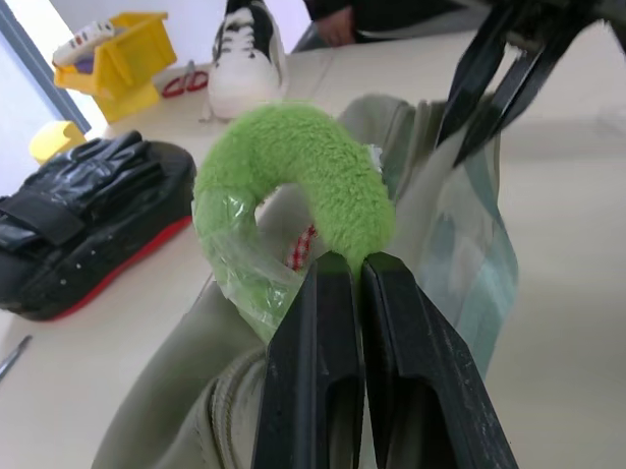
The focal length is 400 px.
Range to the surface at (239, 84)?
53.2cm.
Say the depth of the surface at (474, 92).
16.7cm.
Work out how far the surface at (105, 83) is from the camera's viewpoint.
59.5cm.
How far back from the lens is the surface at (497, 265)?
19.8cm.
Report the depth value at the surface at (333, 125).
10.3cm.
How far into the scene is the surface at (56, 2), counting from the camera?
84.5cm.
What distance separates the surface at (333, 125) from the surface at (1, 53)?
94.8cm.
